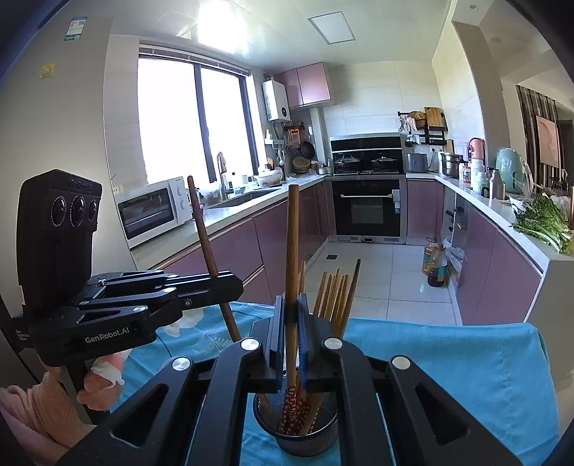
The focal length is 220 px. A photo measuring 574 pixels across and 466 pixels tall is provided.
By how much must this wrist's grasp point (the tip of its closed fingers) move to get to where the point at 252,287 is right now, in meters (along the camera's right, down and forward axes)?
(-0.213, 0.190, 1.131)

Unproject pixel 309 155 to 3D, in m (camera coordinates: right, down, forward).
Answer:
(0.276, -1.219, 2.717)

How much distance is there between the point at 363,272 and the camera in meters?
1.912

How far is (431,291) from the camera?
144.4 centimetres

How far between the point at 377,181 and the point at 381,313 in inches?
54.40

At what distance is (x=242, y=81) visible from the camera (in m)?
1.963

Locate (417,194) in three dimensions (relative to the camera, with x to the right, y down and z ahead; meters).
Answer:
(1.329, -0.554, 1.941)

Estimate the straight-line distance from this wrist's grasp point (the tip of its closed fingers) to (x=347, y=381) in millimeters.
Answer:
75

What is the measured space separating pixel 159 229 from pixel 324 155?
2.350m

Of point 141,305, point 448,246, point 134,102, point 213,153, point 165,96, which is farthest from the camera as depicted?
point 213,153

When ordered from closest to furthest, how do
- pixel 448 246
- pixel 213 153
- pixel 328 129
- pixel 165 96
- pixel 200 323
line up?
pixel 200 323
pixel 165 96
pixel 448 246
pixel 213 153
pixel 328 129

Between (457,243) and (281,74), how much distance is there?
2.771 m

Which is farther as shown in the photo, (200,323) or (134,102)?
(134,102)

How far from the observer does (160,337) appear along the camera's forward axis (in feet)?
1.338

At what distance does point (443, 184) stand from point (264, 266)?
5.620 feet

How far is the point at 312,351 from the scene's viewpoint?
0.244 ft

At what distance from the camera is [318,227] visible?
92.73 inches

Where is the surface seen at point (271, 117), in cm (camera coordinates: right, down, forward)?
(-20.2, -151.9, 223.1)

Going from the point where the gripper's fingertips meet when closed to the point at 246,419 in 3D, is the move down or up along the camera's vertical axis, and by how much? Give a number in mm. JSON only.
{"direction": "down", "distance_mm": 203}

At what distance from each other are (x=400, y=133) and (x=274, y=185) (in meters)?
1.661

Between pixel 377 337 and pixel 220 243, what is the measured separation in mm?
856

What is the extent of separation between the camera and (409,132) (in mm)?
2083

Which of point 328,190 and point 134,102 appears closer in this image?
point 134,102

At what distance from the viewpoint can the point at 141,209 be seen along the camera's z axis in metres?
0.816

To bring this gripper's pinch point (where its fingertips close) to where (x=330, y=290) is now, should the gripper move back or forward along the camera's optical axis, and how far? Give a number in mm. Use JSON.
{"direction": "forward", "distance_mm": 86}

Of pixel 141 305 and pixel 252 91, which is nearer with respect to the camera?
pixel 141 305

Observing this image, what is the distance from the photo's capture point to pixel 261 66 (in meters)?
1.951
